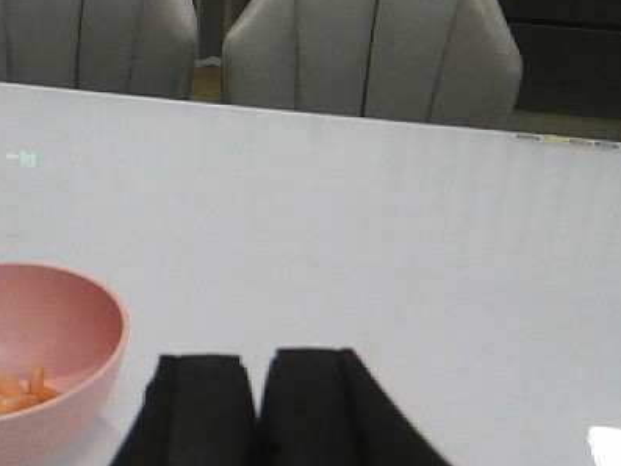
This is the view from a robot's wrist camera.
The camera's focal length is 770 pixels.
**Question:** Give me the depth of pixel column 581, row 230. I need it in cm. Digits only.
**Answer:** 66.3

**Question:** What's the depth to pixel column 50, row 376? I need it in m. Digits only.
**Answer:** 0.400

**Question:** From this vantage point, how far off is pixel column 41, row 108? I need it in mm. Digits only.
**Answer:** 836

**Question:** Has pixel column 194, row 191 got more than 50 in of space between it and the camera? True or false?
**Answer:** False.

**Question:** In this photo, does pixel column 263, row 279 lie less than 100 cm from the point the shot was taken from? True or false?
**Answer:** True.

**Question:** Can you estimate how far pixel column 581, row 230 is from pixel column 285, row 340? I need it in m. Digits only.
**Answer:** 0.311

